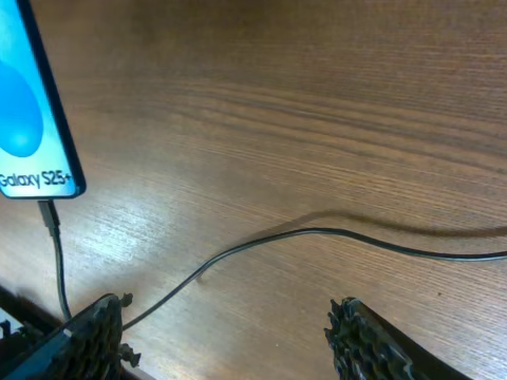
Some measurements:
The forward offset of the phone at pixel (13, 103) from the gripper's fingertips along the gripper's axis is 12 cm.
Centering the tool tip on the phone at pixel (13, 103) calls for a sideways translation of 12 cm left.
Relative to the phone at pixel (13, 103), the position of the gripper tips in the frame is lower.
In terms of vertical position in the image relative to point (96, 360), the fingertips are further up.
